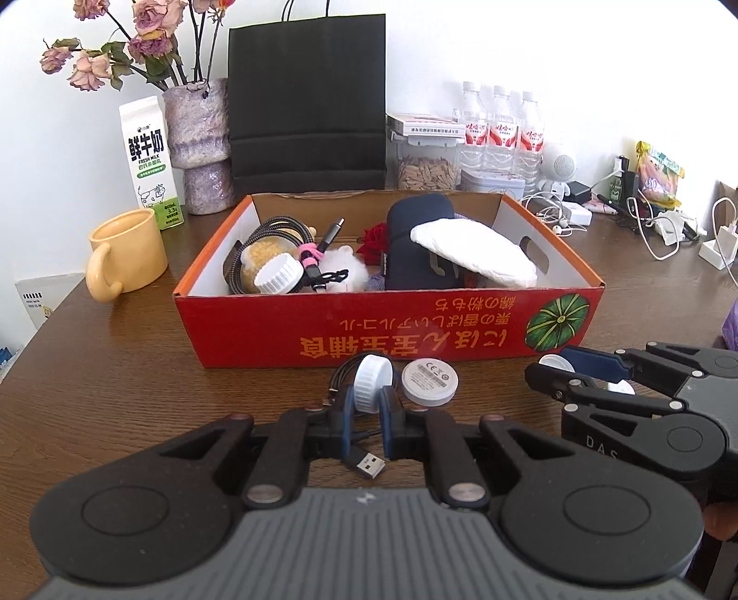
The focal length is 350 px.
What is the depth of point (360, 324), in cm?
23.2
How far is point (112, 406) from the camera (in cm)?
21.5
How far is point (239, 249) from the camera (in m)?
0.338
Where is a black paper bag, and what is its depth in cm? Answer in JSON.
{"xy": [306, 84], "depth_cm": 44.3}
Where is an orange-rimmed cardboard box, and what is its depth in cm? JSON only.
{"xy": [293, 330], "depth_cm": 23.2}
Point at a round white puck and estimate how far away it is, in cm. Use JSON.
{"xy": [429, 380], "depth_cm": 23.6}
